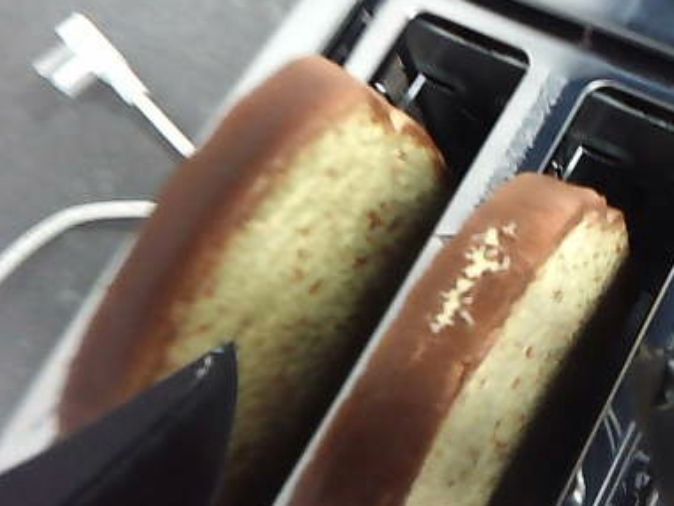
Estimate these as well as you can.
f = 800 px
### Depth to the point at 347,61, please. Tell me briefly.
Looks like 0.213 m.

### Could you estimate how far the point at 259,289 is from the camera? Tell me briefly.
Maybe 0.173 m.

### How far off is the point at 319,170 from the point at 131,34? Tell me briefly.
About 0.335 m apart.

### Estimate how far from the lens the point at 131,34 is. Tell me briefly.
That's 0.467 m.

### How much distance separates the camera from the point at 651,331? Tell me briefly.
Looks like 0.173 m.

### distance the point at 651,331 and the point at 186,76
Tell me briefly.
That's roughly 0.335 m.

### Now determine: the point at 319,170 or the point at 186,76, which is farther from the camera? Tell me briefly.
I'd go with the point at 186,76.

